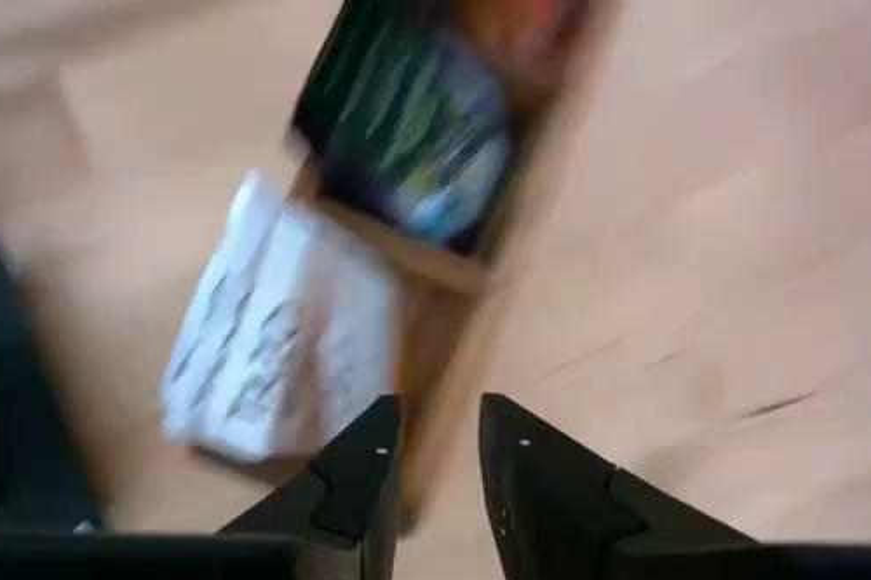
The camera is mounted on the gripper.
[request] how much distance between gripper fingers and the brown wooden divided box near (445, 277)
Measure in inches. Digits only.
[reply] 4.0
